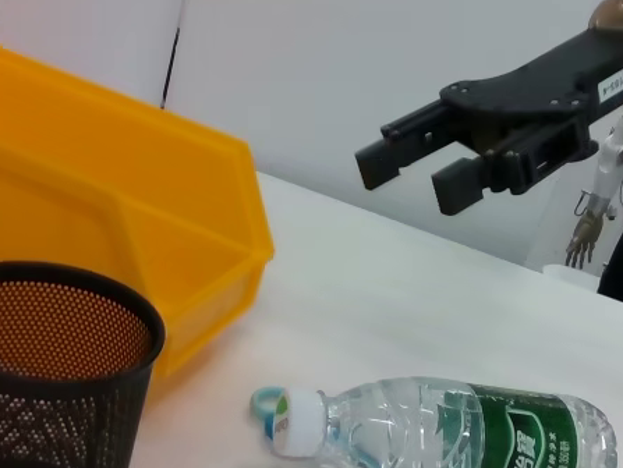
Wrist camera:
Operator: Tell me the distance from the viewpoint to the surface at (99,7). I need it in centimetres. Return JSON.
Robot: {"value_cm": 69.5}
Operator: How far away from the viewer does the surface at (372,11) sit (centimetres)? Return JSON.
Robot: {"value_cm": 80.3}
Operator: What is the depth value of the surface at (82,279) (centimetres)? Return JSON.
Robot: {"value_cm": 34.6}
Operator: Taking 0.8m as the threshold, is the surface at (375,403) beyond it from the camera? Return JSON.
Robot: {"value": false}
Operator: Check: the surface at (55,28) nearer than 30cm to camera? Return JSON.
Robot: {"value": false}
